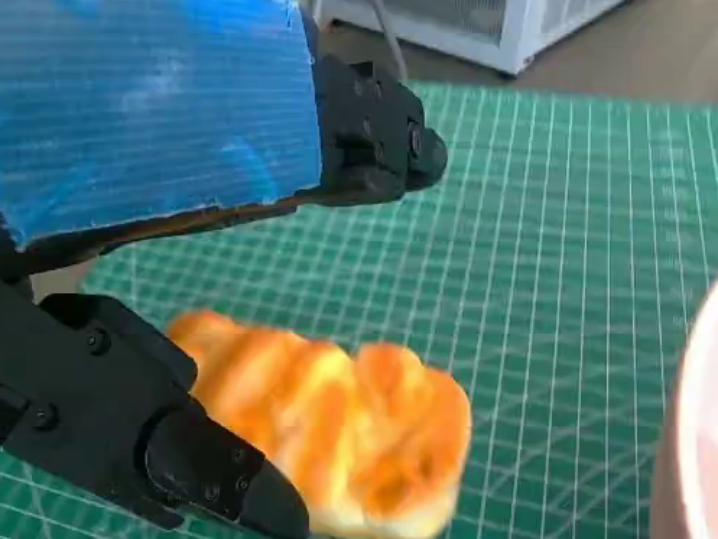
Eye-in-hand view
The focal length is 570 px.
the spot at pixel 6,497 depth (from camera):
0.198 metres
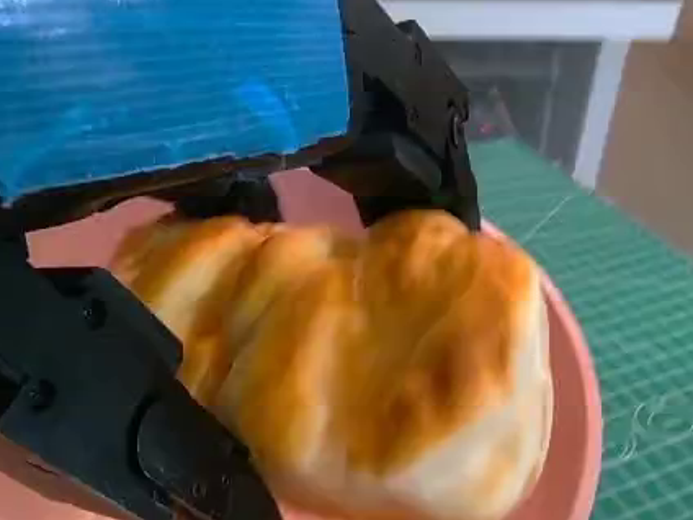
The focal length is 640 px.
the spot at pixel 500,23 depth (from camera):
0.952 metres
